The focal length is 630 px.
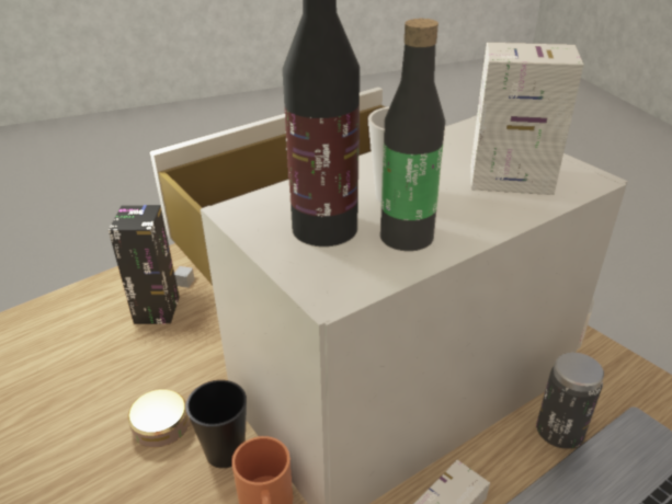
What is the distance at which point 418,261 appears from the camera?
2.192ft

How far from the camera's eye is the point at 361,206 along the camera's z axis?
0.76 metres

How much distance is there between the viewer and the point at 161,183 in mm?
939

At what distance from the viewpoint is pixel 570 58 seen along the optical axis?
699mm

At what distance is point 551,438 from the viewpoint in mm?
873

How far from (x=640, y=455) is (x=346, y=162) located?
58.4 centimetres

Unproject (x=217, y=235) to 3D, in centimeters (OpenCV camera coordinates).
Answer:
(-14.1, -2.0, 74.0)

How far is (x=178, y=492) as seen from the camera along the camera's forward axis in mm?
824

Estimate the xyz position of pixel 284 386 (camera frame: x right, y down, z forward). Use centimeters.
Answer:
(-6.0, 15.7, 72.7)

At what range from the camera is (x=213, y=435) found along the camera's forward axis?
79.9 centimetres

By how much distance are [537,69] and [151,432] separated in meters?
0.68

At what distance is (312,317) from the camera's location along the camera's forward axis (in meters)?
0.59

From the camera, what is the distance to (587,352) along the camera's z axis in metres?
1.04

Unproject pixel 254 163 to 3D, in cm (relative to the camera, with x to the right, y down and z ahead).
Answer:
(-13.3, -14.3, 102.0)

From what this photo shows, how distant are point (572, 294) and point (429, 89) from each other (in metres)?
0.41
